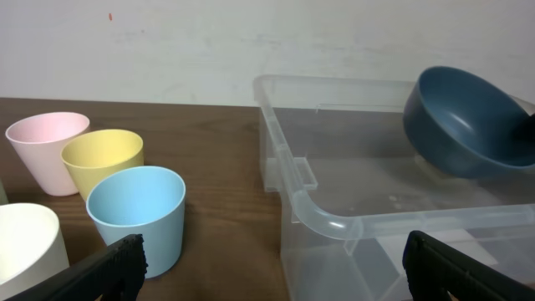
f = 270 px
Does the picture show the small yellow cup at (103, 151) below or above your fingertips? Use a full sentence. The small yellow cup at (103, 151) appears above the fingertips in the picture.
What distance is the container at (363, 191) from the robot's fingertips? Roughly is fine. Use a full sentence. The gap between the jaw tips and the container at (363, 191) is about 327 mm.
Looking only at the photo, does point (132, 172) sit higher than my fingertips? Yes.
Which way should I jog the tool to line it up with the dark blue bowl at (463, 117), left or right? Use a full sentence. To grasp the dark blue bowl at (463, 117), the jaws have to slide right.
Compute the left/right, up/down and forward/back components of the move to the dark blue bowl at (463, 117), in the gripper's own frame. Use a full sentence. The TCP reaches the dark blue bowl at (463, 117) after a tool-frame translation of 268 mm right, 49 mm down and 284 mm forward.
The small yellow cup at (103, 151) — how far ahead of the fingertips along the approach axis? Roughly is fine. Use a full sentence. Moving straight along its axis, the tool tip reaches the level of the small yellow cup at (103, 151) after 210 mm.
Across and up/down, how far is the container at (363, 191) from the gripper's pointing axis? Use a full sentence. The alignment correction needed for the container at (363, 191) in the end effector's frame is 135 mm right and 153 mm down.
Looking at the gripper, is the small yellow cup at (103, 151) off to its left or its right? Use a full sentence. Relative to the gripper, the small yellow cup at (103, 151) is on the left.
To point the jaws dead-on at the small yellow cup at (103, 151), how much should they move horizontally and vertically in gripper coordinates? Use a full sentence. The sideways and vertical offset from the gripper's axis to the small yellow cup at (103, 151) is 193 mm left and 66 mm down.
